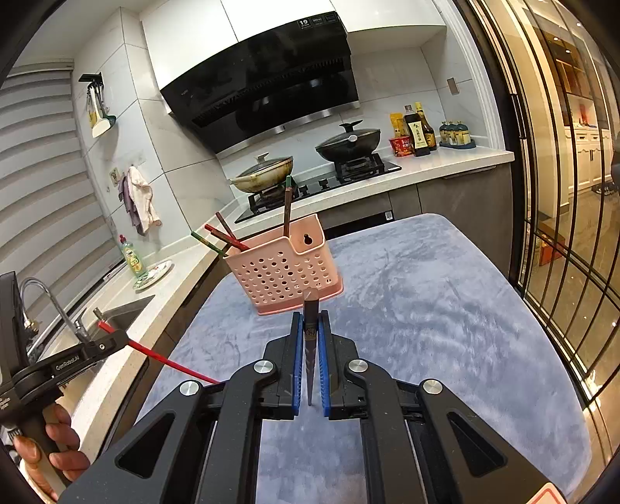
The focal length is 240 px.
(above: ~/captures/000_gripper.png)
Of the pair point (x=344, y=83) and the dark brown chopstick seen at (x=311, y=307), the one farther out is point (x=344, y=83).
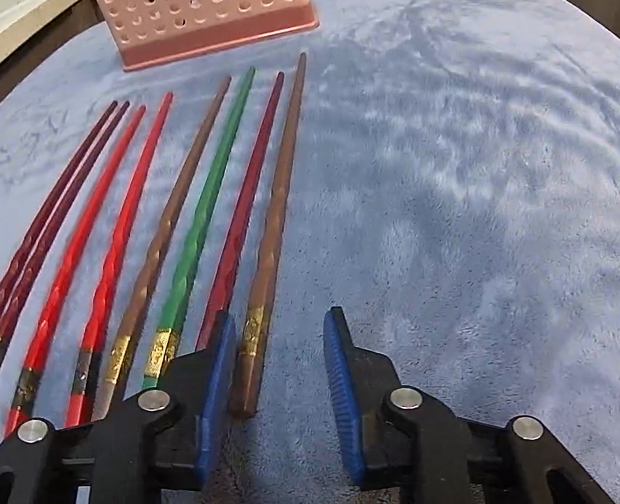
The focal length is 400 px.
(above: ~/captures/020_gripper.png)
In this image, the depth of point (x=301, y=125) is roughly 0.208m.
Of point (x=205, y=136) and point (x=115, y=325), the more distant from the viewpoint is point (x=205, y=136).
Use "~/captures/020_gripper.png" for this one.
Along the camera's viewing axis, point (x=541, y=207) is 0.149m out.
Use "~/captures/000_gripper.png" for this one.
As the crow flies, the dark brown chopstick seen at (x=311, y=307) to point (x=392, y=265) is 0.370m.
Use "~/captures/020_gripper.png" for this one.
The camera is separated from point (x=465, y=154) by 0.176m.
